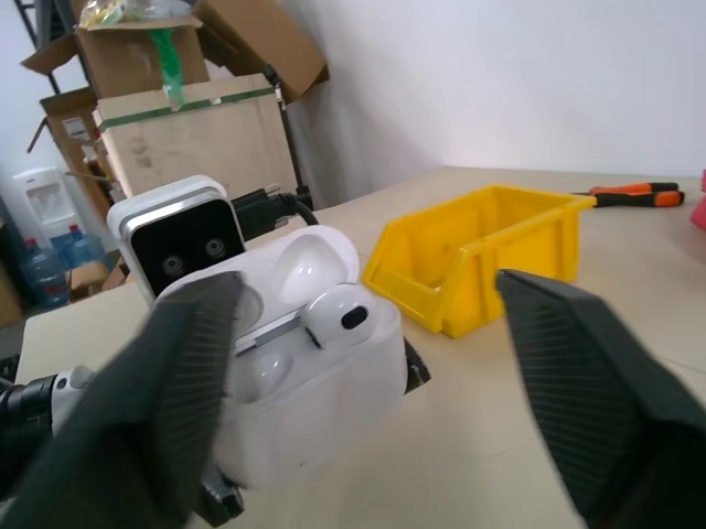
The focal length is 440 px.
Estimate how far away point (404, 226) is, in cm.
43.5
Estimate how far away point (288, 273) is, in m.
0.12
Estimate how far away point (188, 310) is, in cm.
7.3
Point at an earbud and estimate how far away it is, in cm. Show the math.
Location: (342, 316)
Edge pixels: (311, 337), (374, 298)
Size in pixels = √((374 - 311)² + (337 - 298)²) = 74 px
Real size ≈ 2.0 cm
Depth = focal length · real size / size in pixels = 440 · 2.0 / 74 = 11.9 cm
